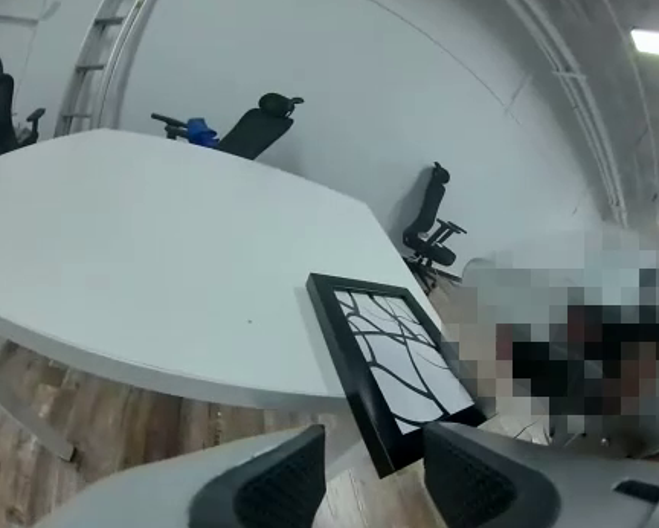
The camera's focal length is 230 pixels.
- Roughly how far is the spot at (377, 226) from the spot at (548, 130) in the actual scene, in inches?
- about 136.4 inches
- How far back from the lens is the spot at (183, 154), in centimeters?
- about 47.3 centimeters
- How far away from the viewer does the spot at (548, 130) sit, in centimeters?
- about 204.0 centimeters
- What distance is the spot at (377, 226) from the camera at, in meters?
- about 0.515 meters
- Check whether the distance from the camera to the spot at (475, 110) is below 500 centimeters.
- yes
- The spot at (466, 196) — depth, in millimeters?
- about 2464 millimeters
